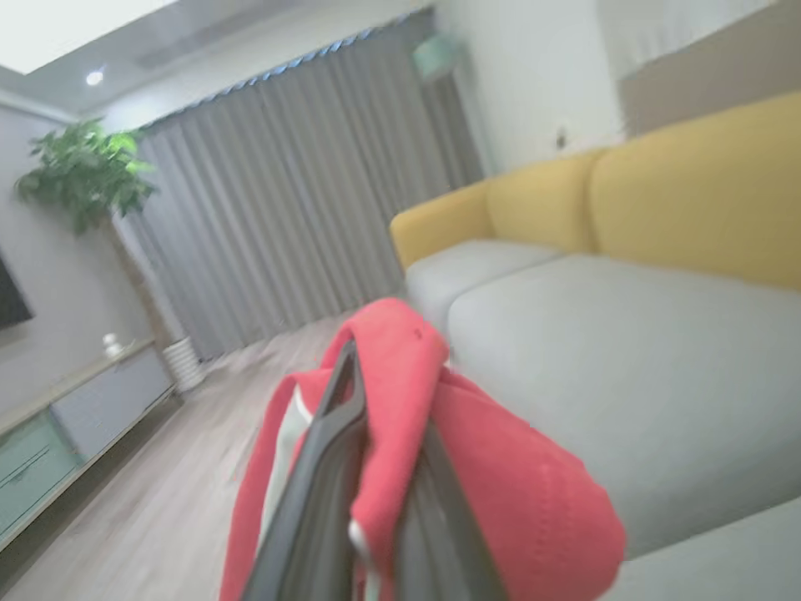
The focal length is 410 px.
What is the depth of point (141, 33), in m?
2.606
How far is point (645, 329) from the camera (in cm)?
76.3
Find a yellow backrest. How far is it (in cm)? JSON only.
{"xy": [753, 194], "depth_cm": 80.5}
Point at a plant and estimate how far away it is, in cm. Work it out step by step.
Pixel: (86, 180)
Endpoints: (65, 129), (101, 222)
Size in the image = sqrt((101 - 65)**2 + (222 - 129)**2) = 100 px
Real size ~ 62.0 cm
Depth = focal length * real size / size in the image = 410 * 62.0 / 100 = 254.2 cm
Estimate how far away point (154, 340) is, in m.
2.659
